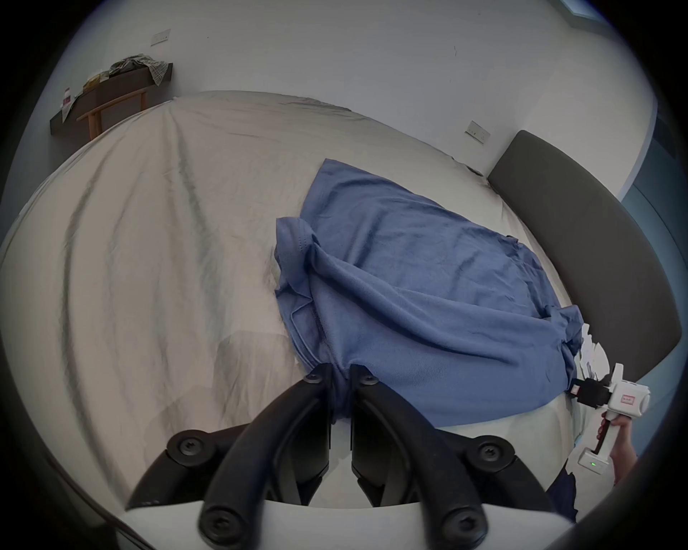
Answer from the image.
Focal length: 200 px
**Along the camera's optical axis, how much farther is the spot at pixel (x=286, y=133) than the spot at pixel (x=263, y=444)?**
33.9 cm.

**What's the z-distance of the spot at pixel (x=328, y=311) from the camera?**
15.5 cm.

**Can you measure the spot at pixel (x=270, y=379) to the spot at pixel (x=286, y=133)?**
48.3 cm.

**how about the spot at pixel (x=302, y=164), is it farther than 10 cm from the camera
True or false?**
True.

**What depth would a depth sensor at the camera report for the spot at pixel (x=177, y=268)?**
13.5 cm.

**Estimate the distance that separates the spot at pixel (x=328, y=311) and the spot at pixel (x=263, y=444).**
11.4 cm.

